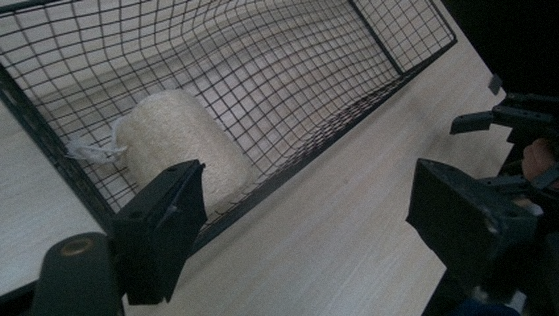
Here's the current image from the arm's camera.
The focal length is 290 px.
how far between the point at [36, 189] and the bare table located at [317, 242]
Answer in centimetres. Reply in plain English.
That's roughly 21.0 cm.
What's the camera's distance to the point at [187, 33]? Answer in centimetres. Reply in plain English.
It's about 25.6 cm away.
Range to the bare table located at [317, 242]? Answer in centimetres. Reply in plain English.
Looks like 25.5 cm.
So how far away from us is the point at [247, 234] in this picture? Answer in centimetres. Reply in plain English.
I'd estimate 23.0 cm.
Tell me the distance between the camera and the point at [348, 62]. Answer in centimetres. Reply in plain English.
The point at [348, 62] sits about 33.8 cm away.
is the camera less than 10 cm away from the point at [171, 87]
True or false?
False
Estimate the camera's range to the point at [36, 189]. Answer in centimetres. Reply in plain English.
Looks like 18.0 cm.
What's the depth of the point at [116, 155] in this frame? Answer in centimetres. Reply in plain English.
It's about 18.6 cm away.
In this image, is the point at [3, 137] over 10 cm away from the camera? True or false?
True
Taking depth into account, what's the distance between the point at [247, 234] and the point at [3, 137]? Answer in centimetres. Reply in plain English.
Somewhere around 17.4 cm.
